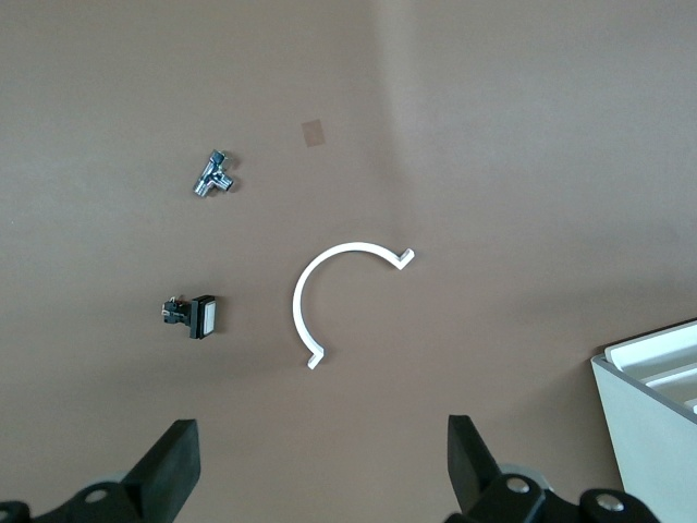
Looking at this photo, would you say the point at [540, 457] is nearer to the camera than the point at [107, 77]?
nope
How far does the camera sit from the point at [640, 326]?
56.6 cm
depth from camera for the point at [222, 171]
52.0 cm
